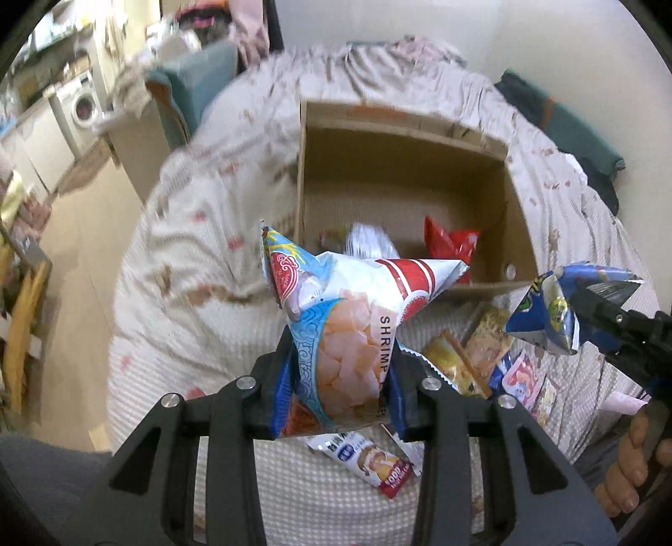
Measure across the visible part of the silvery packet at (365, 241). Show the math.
True size ≈ 5.5 cm
Opposite edges: (345, 237), (395, 247)
Apparent size = sqrt((395 - 345)^2 + (247 - 237)^2) = 51 px
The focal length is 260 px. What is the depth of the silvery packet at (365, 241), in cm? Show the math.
Depth = focal length * true size / apparent size = 260 * 5.5 / 51 = 28.0 cm
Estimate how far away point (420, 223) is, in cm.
35.1
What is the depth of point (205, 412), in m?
0.066
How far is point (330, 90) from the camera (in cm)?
68.2
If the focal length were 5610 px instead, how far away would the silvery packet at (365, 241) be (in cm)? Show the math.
Depth = focal length * true size / apparent size = 5610 * 5.5 / 51 = 605.0 cm
